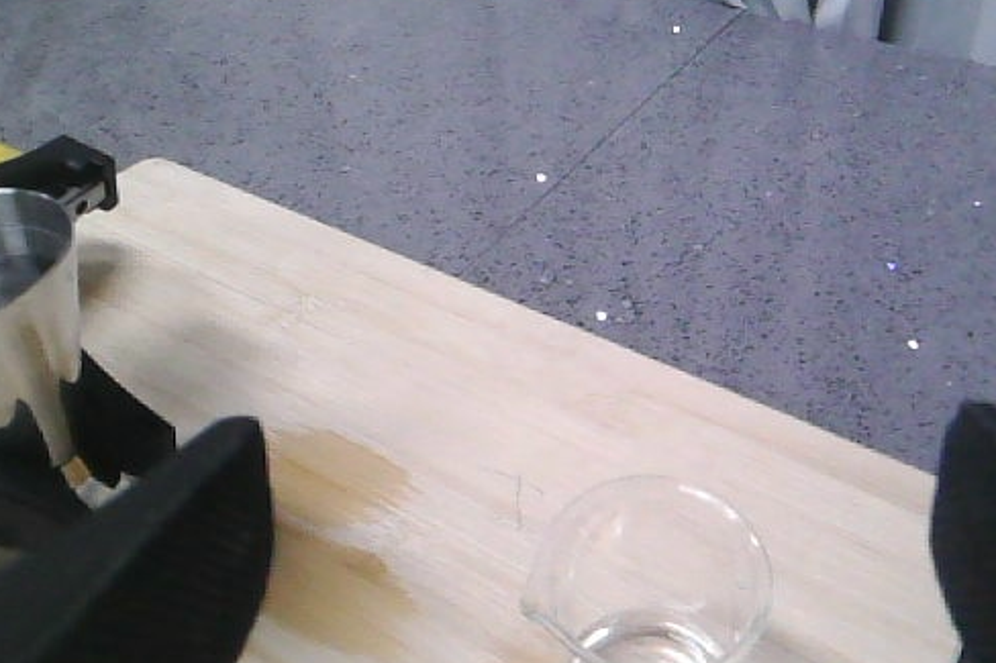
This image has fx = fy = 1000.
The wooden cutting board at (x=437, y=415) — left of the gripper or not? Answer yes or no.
Yes.
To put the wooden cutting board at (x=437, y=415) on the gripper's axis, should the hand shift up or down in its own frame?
Down.
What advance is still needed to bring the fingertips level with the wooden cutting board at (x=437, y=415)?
Roughly 19 centimetres.
